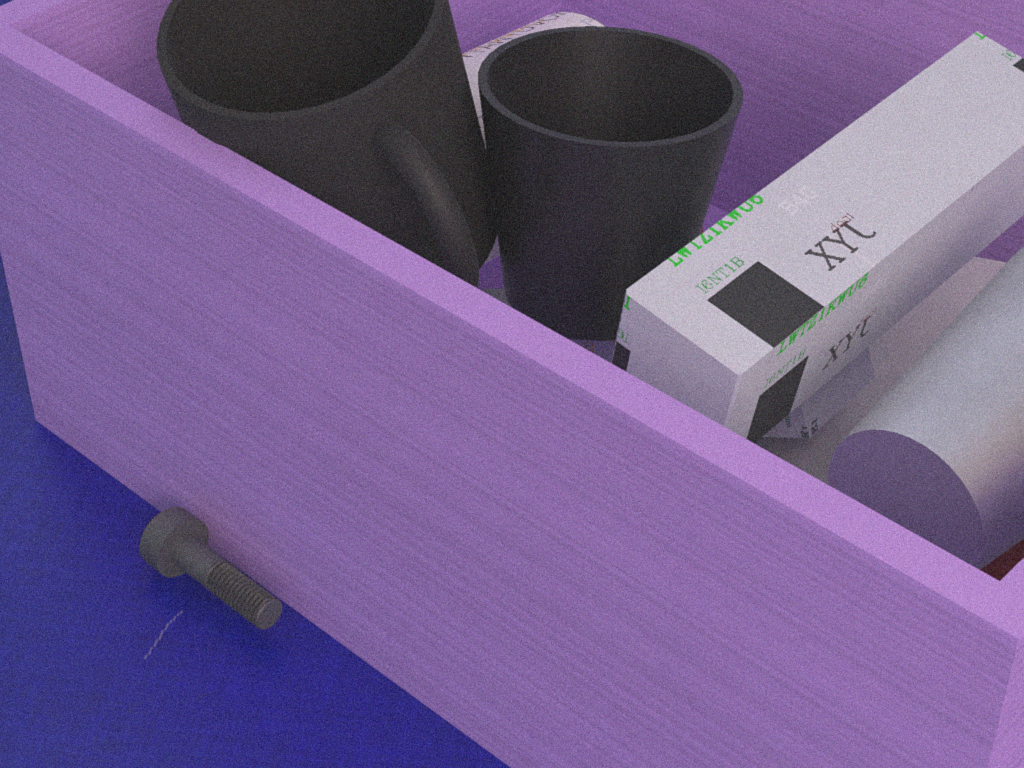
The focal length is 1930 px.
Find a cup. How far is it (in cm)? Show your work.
Pixel: (598, 190)
Endpoints: (492, 196), (721, 166)
Apparent size = √((721 − 492)² + (196 − 166)²) = 231 px
Real size ≈ 7.2 cm
Depth = focal length × real size / apparent size = 1930 × 7.2 / 231 = 60.2 cm
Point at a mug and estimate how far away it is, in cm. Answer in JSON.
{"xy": [352, 130], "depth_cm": 56.3}
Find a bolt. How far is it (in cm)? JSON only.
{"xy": [191, 555], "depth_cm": 65.9}
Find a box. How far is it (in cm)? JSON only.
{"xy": [834, 246], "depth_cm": 54.9}
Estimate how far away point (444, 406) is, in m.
0.535
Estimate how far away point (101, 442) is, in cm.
70.6
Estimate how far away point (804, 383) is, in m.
0.560
